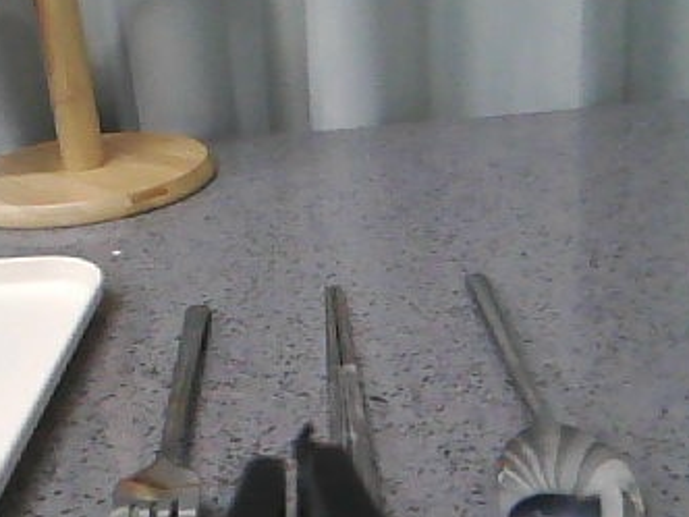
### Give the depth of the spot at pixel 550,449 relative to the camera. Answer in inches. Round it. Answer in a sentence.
The spot at pixel 550,449 appears at a camera distance of 12 inches.

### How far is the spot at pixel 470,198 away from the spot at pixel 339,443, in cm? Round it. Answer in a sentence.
Measured in 3D, the distance from the spot at pixel 470,198 to the spot at pixel 339,443 is 23 centimetres.

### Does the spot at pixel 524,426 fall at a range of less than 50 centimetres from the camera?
Yes.

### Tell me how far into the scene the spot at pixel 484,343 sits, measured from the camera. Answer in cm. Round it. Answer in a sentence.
The spot at pixel 484,343 is at a depth of 37 centimetres.

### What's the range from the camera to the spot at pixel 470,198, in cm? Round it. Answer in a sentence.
Relative to the camera, the spot at pixel 470,198 sits at a depth of 52 centimetres.

